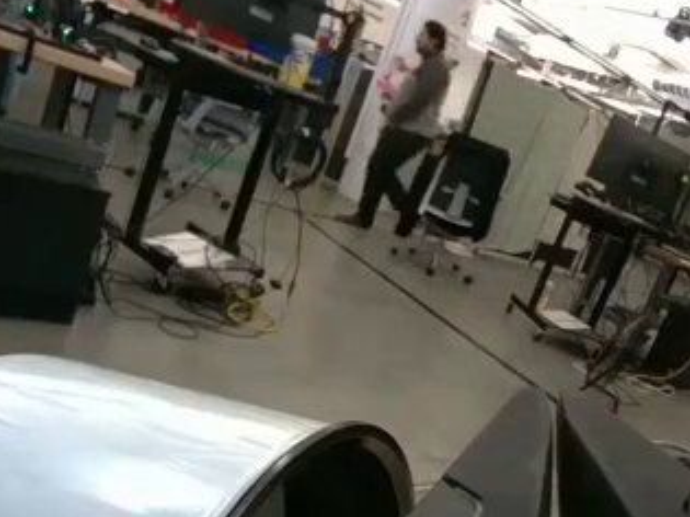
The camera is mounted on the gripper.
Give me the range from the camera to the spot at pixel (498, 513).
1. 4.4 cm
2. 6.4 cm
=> 2
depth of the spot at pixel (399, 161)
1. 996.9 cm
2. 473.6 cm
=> 2
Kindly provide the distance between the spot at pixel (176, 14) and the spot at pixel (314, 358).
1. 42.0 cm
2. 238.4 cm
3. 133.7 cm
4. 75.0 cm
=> 3
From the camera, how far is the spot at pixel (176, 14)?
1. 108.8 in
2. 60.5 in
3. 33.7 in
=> 1
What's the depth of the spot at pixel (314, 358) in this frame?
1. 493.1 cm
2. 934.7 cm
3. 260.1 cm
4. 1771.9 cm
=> 3
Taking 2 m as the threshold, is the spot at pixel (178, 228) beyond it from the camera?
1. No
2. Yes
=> 2
